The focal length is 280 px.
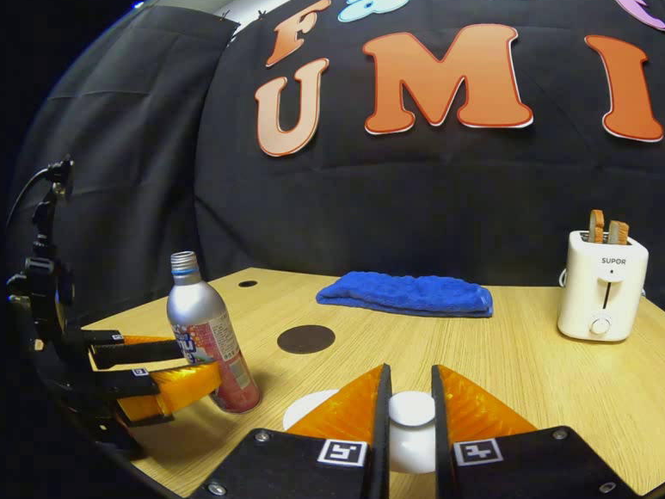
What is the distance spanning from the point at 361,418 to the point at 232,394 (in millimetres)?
214

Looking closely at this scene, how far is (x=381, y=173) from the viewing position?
0.594 m

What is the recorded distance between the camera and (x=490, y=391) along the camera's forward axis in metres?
0.233

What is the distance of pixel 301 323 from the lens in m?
0.500

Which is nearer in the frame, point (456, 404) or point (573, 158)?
point (456, 404)

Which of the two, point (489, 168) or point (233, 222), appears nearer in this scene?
point (489, 168)

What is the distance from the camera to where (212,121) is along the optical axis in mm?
886

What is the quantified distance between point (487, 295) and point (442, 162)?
0.328 m

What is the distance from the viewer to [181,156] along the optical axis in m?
0.886

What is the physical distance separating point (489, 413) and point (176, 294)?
25.6cm

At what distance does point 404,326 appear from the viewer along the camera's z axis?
44.0 centimetres

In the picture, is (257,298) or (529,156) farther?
(257,298)

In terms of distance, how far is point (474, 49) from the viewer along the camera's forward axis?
38.0 cm

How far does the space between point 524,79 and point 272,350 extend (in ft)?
2.383

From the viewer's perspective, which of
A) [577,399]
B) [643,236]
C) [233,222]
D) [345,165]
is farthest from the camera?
[233,222]

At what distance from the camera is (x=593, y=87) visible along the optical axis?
0.819 feet

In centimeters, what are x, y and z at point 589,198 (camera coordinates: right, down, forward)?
(48.0, -11.7, 34.6)

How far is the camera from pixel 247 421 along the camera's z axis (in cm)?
24.2

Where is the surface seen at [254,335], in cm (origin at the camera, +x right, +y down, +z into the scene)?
(-14.8, 17.1, 46.1)

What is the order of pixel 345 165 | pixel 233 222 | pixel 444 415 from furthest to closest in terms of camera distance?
pixel 233 222, pixel 345 165, pixel 444 415

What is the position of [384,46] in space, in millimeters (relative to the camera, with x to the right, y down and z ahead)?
(81, -565, 498)

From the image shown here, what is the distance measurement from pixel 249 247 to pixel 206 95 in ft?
2.395
